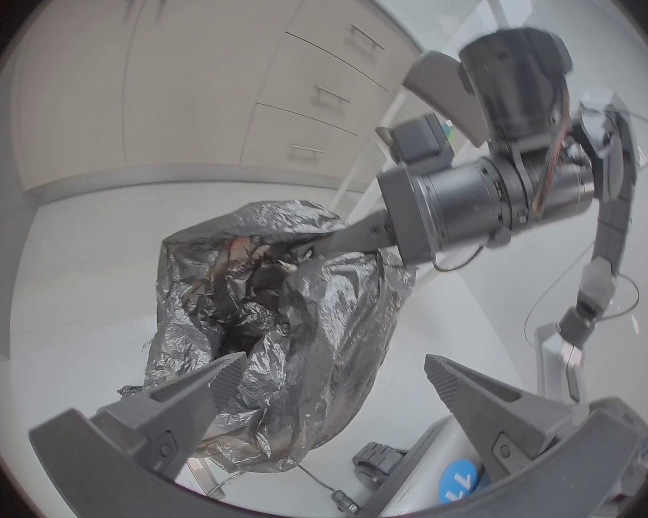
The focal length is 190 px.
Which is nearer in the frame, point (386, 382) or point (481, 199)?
point (481, 199)

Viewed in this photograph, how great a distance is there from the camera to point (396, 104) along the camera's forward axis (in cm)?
51.4

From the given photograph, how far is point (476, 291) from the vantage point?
1085 mm

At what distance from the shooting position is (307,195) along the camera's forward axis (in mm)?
892

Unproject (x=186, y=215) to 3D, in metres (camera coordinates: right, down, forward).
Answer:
(-0.435, -0.138, 0.524)

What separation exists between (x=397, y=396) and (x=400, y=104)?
94.0 cm

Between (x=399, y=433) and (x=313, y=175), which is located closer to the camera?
(x=399, y=433)

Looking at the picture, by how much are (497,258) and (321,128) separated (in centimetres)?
126.3

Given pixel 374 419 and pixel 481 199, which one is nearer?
pixel 481 199

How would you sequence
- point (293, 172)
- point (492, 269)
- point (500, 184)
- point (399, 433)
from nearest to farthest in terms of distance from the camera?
point (500, 184) < point (399, 433) < point (293, 172) < point (492, 269)

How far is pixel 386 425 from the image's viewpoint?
39.7 centimetres

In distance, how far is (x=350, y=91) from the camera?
0.536 metres

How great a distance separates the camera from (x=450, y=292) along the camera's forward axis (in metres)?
0.958

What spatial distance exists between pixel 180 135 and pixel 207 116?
0.099 meters

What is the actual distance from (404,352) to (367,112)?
3.017 feet

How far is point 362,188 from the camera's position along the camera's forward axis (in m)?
1.113

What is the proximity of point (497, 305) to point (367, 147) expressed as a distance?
1270 millimetres

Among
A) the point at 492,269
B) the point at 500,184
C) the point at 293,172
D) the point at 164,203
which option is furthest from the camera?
the point at 492,269

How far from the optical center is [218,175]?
25.92 inches

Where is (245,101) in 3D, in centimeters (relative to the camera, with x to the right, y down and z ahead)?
(-23.2, -45.8, 44.0)

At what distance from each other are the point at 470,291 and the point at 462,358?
632 mm

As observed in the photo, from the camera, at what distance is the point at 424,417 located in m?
0.448

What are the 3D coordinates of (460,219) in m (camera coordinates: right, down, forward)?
(0.074, -0.022, 0.089)
